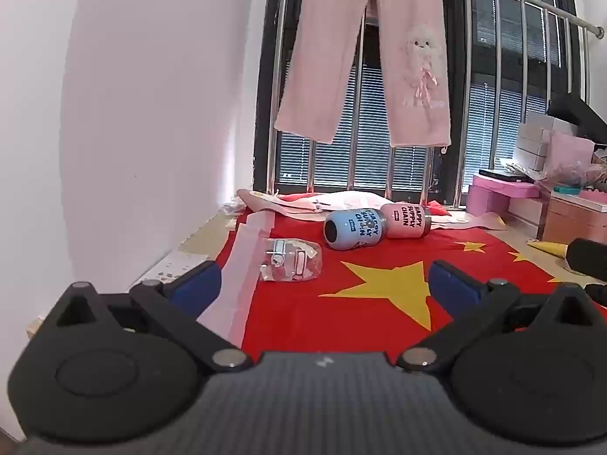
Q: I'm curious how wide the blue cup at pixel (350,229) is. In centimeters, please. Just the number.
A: 7.6
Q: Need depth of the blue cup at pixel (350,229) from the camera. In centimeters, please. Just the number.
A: 62.2
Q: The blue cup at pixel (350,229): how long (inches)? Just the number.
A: 5.0
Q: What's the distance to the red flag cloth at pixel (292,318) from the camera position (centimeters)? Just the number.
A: 38.4
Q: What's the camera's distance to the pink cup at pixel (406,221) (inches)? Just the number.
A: 28.2
